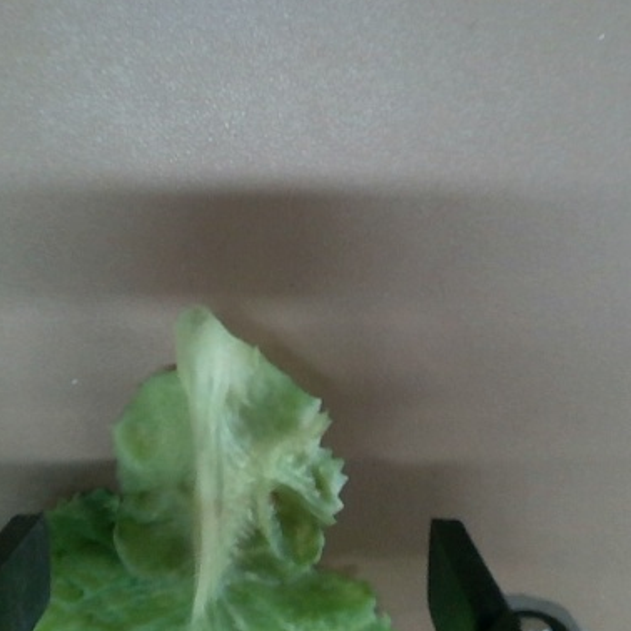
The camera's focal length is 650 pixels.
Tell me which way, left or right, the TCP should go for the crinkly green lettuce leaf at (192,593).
Relative to the end effector, the crinkly green lettuce leaf at (192,593) falls on the left.
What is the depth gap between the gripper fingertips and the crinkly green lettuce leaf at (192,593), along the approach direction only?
Measured along the approach axis, the fingertips are short of the crinkly green lettuce leaf at (192,593) by 0.9 cm.
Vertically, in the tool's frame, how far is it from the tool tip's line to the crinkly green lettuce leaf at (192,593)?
In end-effector coordinates, the vertical delta from the gripper's pointing axis to the crinkly green lettuce leaf at (192,593) is 2.2 cm down.
